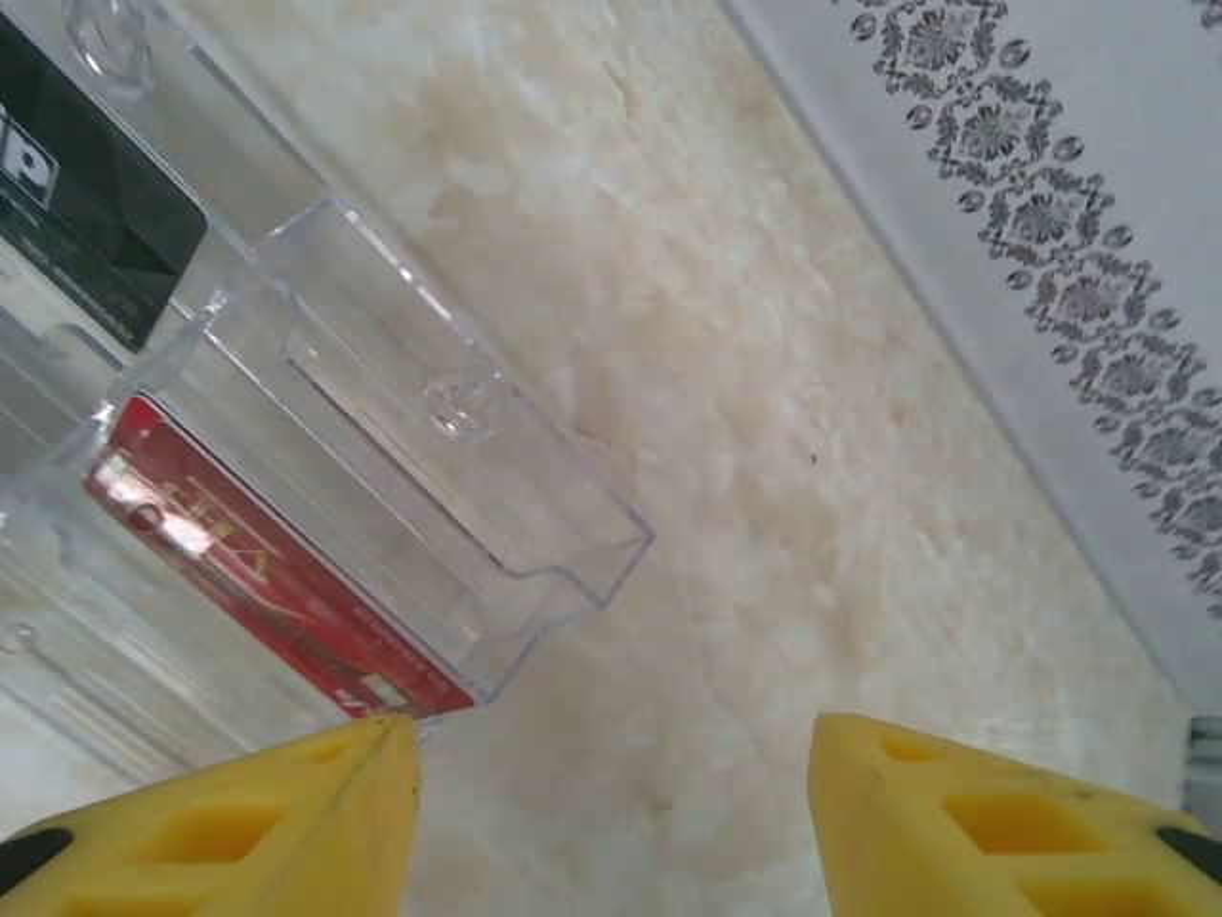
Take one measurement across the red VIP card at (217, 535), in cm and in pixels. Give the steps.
Actual span ≈ 8.8 cm
Edges: (111, 438), (412, 714)
Span in pixels = √((412 − 111)² + (714 − 438)²) = 408 px
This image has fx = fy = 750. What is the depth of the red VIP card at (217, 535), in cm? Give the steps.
Distance from the camera = focal length × actual span / span in pixels = 750 × 8.8 / 408 = 16.2 cm
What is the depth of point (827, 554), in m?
0.360
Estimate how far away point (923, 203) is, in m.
0.458
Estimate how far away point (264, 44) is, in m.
0.251
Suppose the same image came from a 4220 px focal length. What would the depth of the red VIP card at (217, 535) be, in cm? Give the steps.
Distance from the camera = focal length × actual span / span in pixels = 4220 × 8.8 / 408 = 91.0 cm
